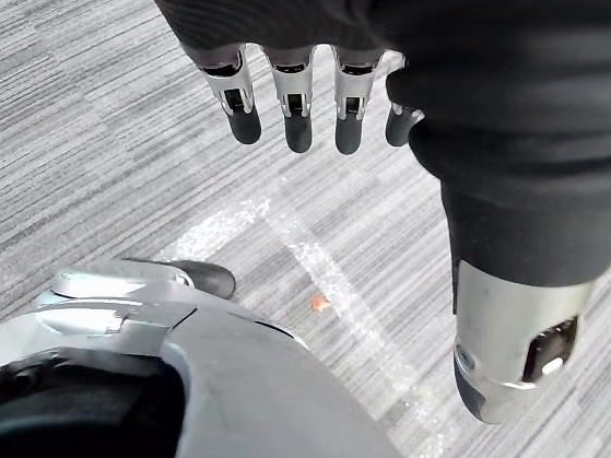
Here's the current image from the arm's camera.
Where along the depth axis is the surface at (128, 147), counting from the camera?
Its depth is about 57.6 cm.

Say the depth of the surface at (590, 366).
Maybe 66.9 cm.

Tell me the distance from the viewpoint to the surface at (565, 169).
Maybe 4.7 cm.

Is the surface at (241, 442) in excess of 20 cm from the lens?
No

